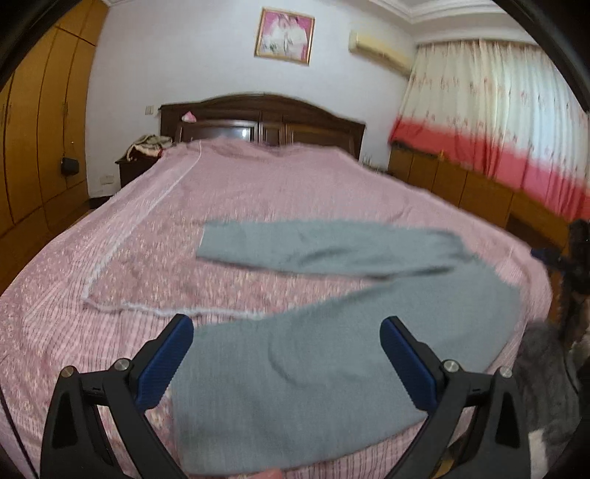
Camera-to-point column 432, row 265 range? Reply in plain English.
Maybe 0.36m.
Any idea how far point column 432, row 265 is from point column 385, row 164? Reply in plain English.
Looks like 2.57m.
Let me check the distance from point column 235, row 65 to point column 283, row 60. Reply in plain English.
approx 0.47m
How much more remote from the camera is point column 235, row 65 than point column 242, row 371? Reply in plain English.
Point column 235, row 65 is farther by 1.41m.
Compared with point column 283, row 60, is point column 397, row 358 closer to the camera? Answer yes or no.
yes
What's the distance from my viewpoint to point column 122, row 178? Reply in plain English.
About 1.53m from the camera.
Range to point column 385, row 164? Reply in plain English.
I'd say 2.46m.
